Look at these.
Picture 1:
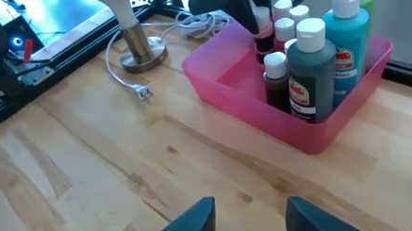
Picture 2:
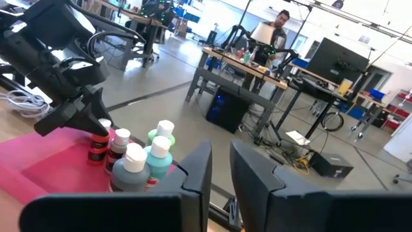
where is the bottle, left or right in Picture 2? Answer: left
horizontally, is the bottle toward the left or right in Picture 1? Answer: right
